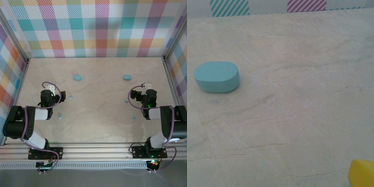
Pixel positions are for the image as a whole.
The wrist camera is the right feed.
[request] Is the case at pixel 216,76 on the left or right of the gripper as seen in the photo? Format: JSON
[reply] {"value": "left"}
[request] What's the along-axis gap between the gripper tips and the case at pixel 216,76 in centimeters? Format: JSON
[reply] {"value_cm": 14.2}
[request] What vertical offset, in the gripper frame, lies between the case at pixel 216,76 and the gripper's approach axis in centimeters? Format: JSON Use signs: + is down.
[reply] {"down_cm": -0.8}
